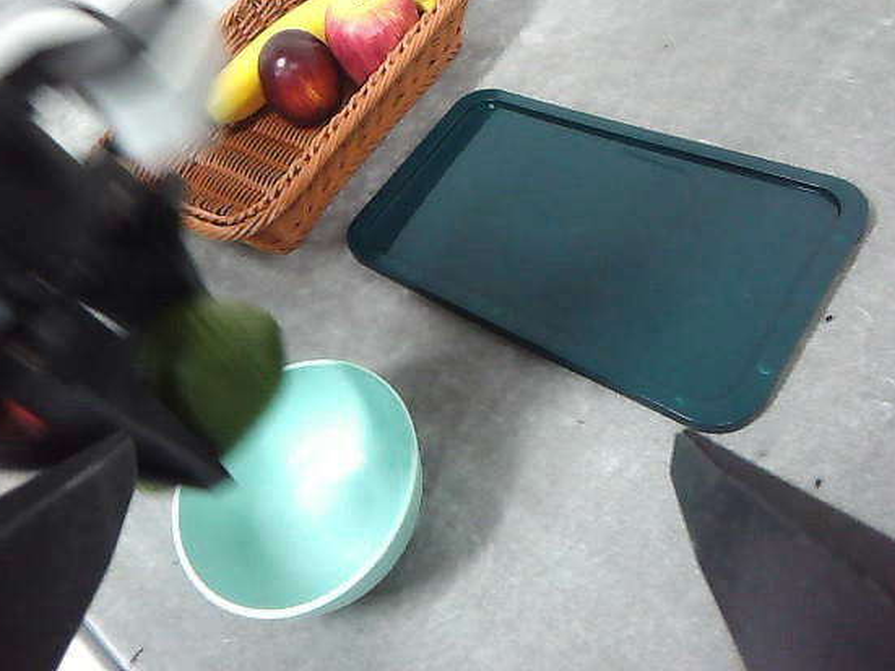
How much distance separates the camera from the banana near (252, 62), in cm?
Depth: 55.3 centimetres.
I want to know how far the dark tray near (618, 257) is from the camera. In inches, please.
About 16.2 inches from the camera.
